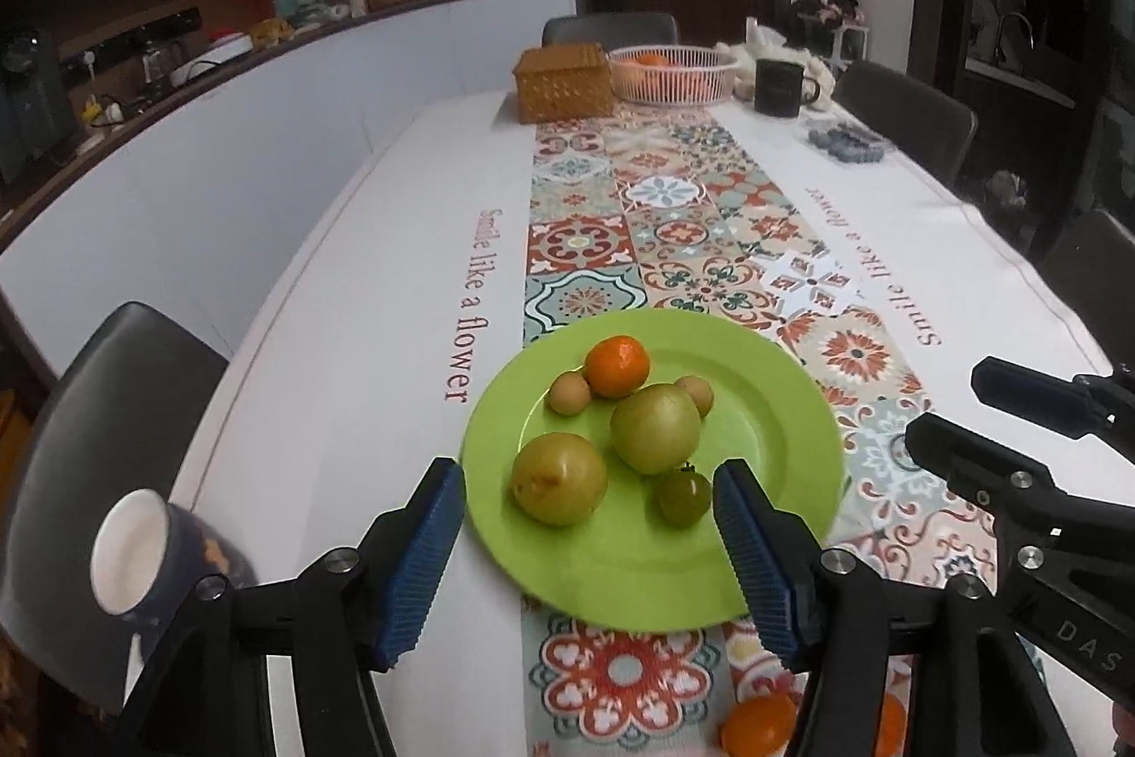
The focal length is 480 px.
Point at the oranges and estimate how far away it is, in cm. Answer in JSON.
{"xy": [757, 727], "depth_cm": 14.5}
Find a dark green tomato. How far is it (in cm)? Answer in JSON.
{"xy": [685, 498], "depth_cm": 23.4}
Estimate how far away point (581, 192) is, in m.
0.539
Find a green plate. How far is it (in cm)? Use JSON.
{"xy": [752, 431], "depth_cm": 28.2}
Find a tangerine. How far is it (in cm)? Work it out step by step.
Location: (616, 365)
Edges: (587, 383), (646, 351)
Size in the image = √((646 − 587)² + (383 − 351)²) = 67 px
Actual size ≈ 4.1 cm
Depth = focal length × actual size ÷ size in the image = 480 × 4.1 ÷ 67 = 29.4 cm
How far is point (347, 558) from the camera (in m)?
0.077
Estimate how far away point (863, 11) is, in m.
1.473
